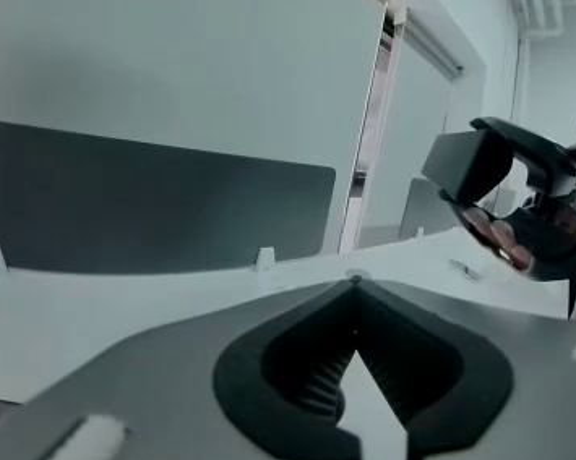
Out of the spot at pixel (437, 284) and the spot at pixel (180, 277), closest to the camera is the spot at pixel (180, 277).
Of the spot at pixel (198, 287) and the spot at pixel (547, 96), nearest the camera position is the spot at pixel (198, 287).
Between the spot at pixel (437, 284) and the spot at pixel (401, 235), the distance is 30.7 cm.
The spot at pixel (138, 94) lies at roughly 48.1 cm from the camera.
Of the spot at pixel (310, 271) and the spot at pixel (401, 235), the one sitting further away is the spot at pixel (401, 235).
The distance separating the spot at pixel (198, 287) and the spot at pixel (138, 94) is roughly 42.4 cm.
